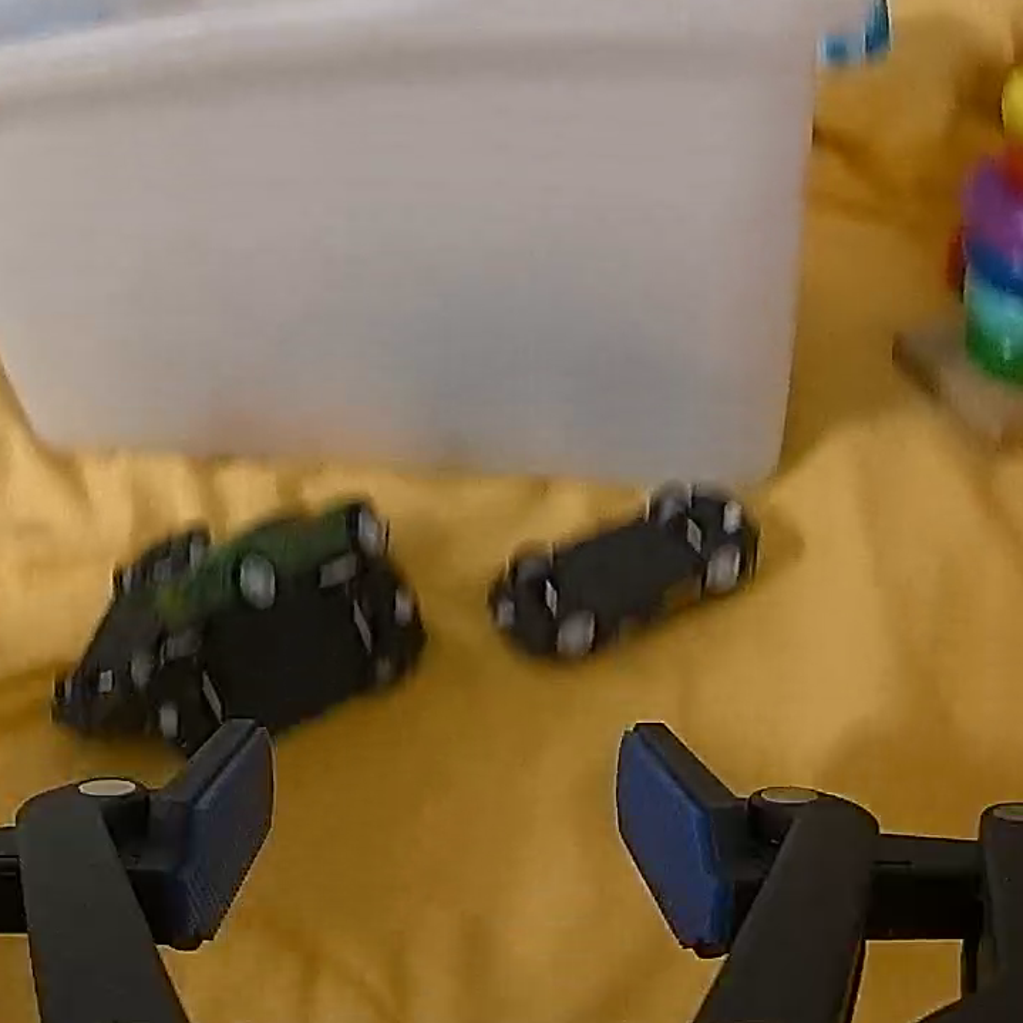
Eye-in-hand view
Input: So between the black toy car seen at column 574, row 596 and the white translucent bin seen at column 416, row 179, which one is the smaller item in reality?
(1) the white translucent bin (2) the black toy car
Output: 2
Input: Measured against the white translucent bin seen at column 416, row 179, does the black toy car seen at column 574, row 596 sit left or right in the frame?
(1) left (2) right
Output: 2
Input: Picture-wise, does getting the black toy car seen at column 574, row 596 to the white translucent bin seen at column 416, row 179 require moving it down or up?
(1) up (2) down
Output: 1
